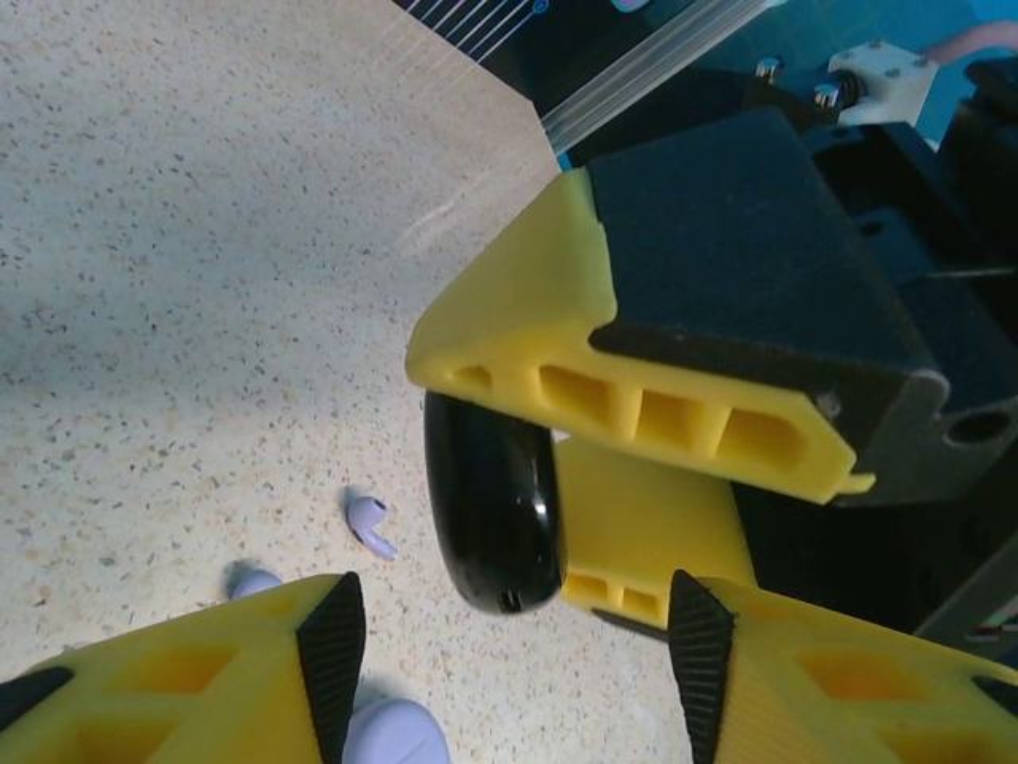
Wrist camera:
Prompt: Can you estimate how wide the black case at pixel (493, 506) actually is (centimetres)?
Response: 2.0 centimetres

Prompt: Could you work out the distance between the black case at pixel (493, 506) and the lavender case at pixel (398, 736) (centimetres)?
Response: 17.2 centimetres

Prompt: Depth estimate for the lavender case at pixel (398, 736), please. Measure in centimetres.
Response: 22.1 centimetres

